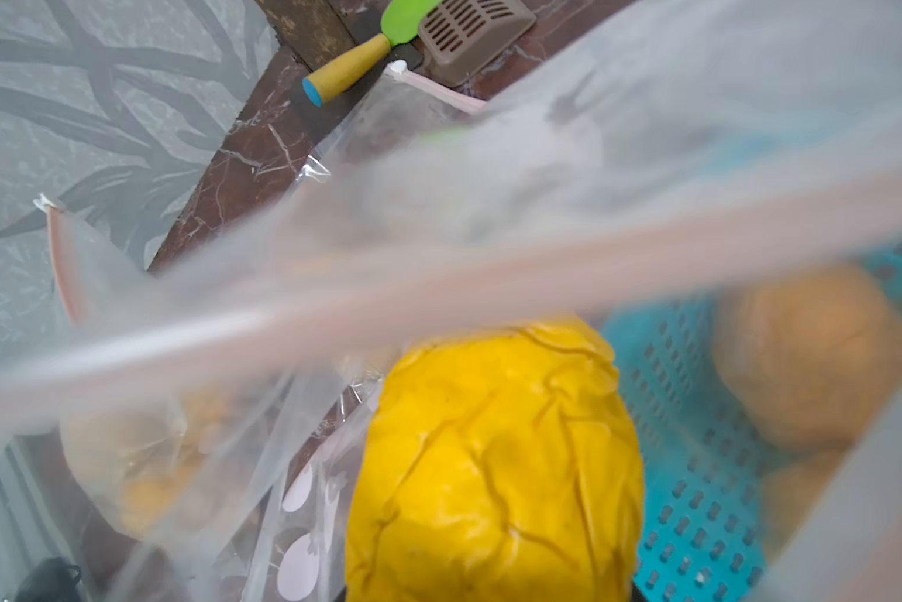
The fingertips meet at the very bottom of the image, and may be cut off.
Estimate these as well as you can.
Q1. Quick one: in the hand's frame, is the wrinkled yellow potato up or down from the tool line, and how far? In cm, please. Digits only. Use signs: + is down.
A1. -3.9

Q2. Lateral offset, tool tip to the wrinkled yellow potato? In cm, please. Digits only. Count right as positive.
A2. +0.1

